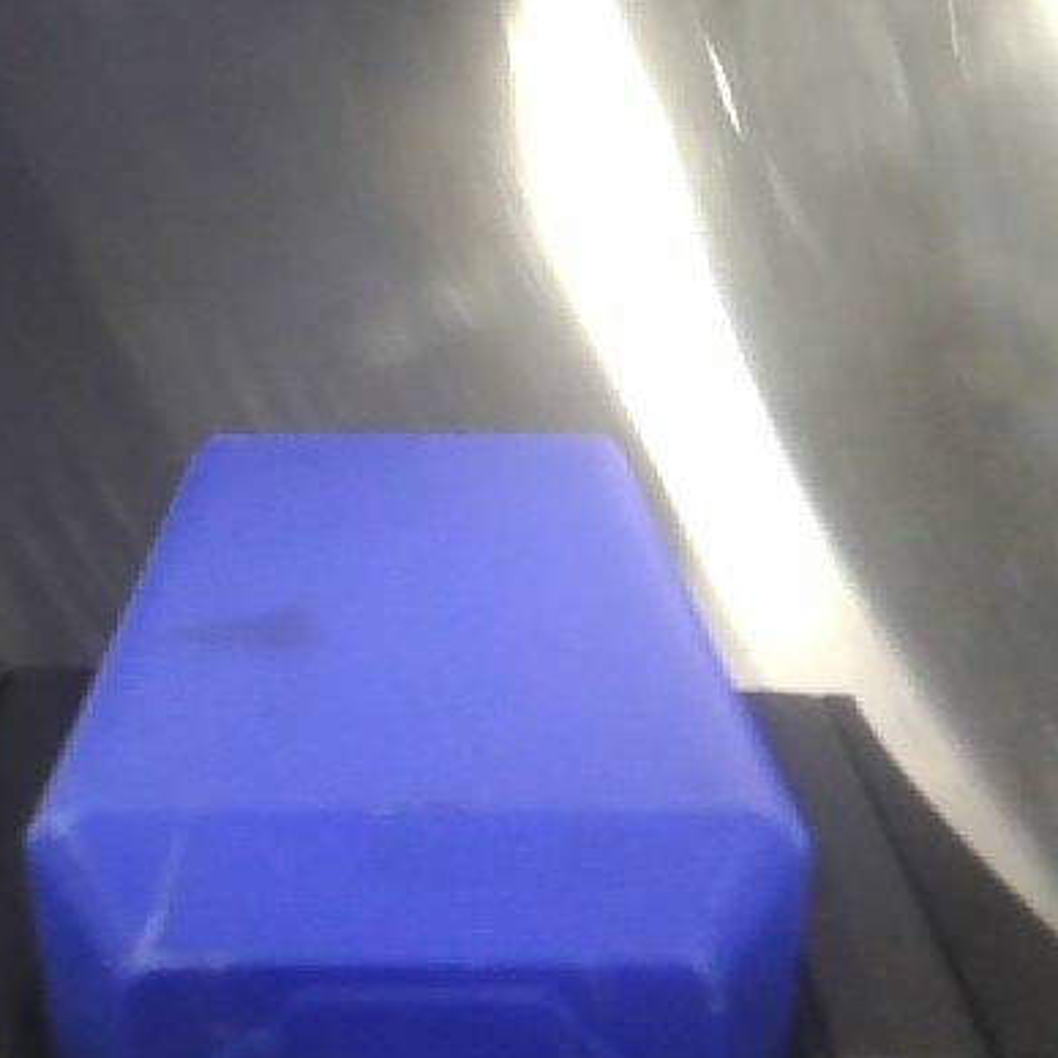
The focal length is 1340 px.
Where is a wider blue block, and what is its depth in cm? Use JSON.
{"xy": [415, 822], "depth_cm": 7.4}
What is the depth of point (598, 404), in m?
0.29
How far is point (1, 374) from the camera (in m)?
0.27
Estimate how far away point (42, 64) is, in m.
0.31
